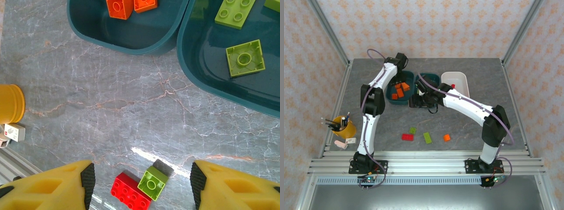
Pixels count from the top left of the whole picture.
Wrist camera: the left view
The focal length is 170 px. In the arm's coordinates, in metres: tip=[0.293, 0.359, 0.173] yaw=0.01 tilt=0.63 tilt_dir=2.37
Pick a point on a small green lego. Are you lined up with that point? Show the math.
Small green lego: at (153, 183)
Spot straight below the gripper: (194, 127)
Gap right in the picture ~ -0.052 m
Gap up in the picture ~ -0.081 m
Picture right, in the arm's axes = (cos(yaw), sin(yaw)) = (cos(0.01), sin(0.01)) = (1.000, 0.010)
Picture up, in the arm's axes = (-sin(yaw), cos(yaw)) = (-0.010, 1.000)
Move = gap right * picture right + gap up * picture up = -0.052 * (1.000, 0.010) + (-0.081) * (-0.010, 1.000) = (-0.051, -0.082) m
Goal = tip + move = (0.293, 0.359) + (-0.051, -0.082) = (0.242, 0.277) m
Distance to move = sqrt((-0.051)**2 + (-0.082)**2) = 0.097 m
Lined up (within 0.02 m)? 0.097 >= 0.02, so no
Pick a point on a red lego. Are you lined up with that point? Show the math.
Red lego: at (129, 194)
Spot straight below the gripper: (194, 127)
Gap right in the picture ~ -0.090 m
Gap up in the picture ~ -0.107 m
Picture right, in the arm's axes = (cos(yaw), sin(yaw)) = (cos(0.01), sin(0.01)) = (1.000, 0.010)
Picture up, in the arm's axes = (-sin(yaw), cos(yaw)) = (-0.010, 1.000)
Move = gap right * picture right + gap up * picture up = -0.090 * (1.000, 0.010) + (-0.107) * (-0.010, 1.000) = (-0.089, -0.108) m
Goal = tip + move = (0.293, 0.359) + (-0.089, -0.108) = (0.204, 0.251) m
Distance to move = sqrt((-0.089)**2 + (-0.108)**2) = 0.140 m
Lined up (within 0.02 m)? 0.140 >= 0.02, so no
